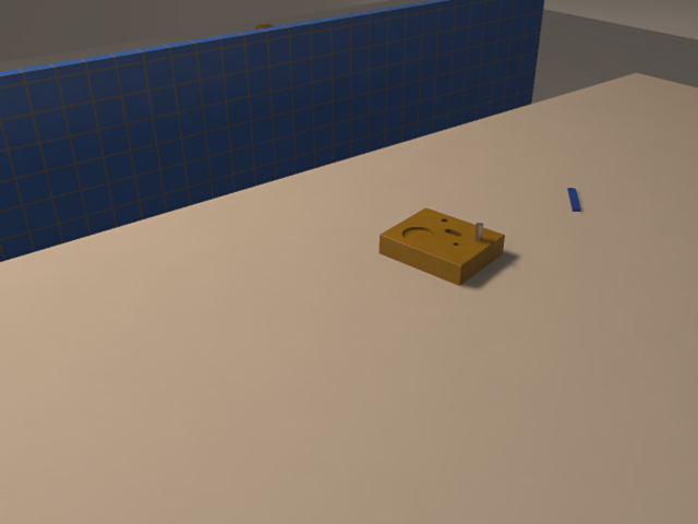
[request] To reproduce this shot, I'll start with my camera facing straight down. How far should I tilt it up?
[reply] 60°
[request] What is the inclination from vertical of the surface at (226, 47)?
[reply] 0°
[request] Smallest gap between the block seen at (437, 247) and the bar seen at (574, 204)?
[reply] 14.1 cm
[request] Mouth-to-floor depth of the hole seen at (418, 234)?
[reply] 0.3 cm
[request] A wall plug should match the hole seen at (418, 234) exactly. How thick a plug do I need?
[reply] 3.4 cm
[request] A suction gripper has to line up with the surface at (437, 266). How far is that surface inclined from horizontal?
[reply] 90°
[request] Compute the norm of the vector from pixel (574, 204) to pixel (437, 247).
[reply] 22.5 cm
